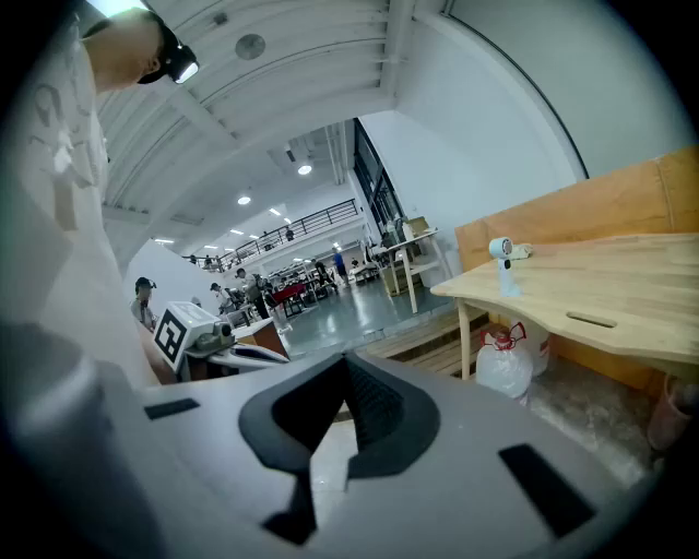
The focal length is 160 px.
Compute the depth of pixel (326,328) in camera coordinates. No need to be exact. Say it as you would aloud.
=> eight feet
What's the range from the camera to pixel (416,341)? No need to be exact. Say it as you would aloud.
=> four feet
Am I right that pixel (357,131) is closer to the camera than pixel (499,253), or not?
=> no
